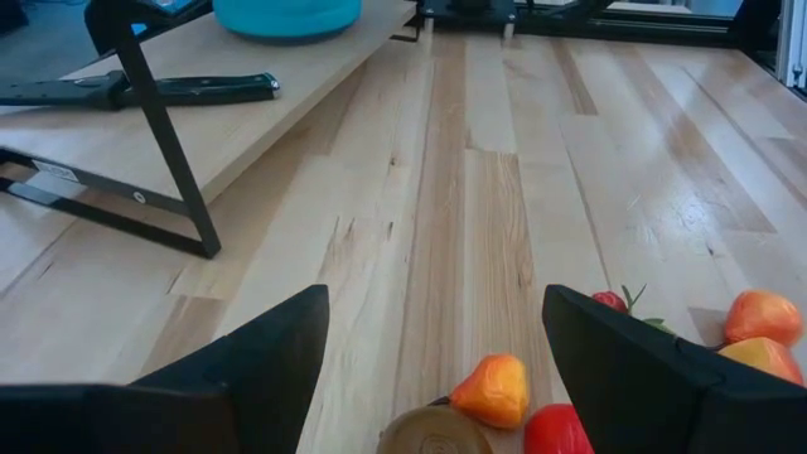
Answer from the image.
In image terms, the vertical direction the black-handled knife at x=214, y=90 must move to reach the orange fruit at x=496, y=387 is down.
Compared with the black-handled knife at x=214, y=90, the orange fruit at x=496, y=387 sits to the right in the photo.
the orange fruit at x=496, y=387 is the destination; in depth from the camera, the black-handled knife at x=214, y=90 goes closer
